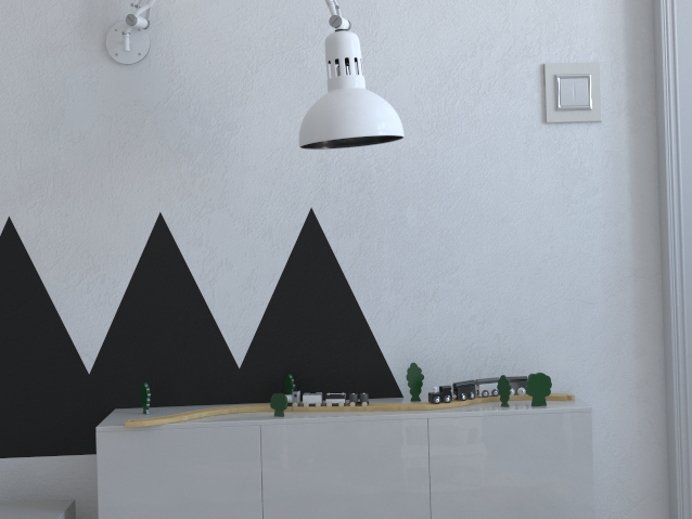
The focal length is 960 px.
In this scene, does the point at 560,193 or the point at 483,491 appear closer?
the point at 483,491

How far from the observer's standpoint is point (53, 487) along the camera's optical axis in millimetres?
2064

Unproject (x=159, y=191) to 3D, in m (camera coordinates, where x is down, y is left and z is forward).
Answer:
(-0.15, 0.39, 2.04)

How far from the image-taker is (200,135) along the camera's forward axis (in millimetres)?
2040

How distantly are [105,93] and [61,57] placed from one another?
0.12 metres

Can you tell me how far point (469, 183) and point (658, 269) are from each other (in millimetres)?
455

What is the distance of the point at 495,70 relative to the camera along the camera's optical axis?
205 centimetres

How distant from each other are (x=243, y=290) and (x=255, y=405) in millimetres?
244

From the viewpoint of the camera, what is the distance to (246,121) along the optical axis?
6.70 ft

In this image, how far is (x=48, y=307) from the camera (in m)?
2.05

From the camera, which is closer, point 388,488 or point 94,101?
point 388,488

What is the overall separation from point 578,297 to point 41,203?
1.16 m

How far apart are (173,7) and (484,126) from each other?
2.34 ft

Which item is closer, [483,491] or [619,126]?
[483,491]

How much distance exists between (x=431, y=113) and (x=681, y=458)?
91cm

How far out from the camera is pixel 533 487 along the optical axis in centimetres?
192

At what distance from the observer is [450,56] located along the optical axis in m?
2.05

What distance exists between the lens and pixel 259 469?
6.23ft

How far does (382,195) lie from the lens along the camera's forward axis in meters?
2.06

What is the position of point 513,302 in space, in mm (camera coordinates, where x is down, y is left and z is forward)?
(93, -362, 2076)

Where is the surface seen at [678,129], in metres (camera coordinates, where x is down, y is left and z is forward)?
(-0.28, -0.71, 2.02)
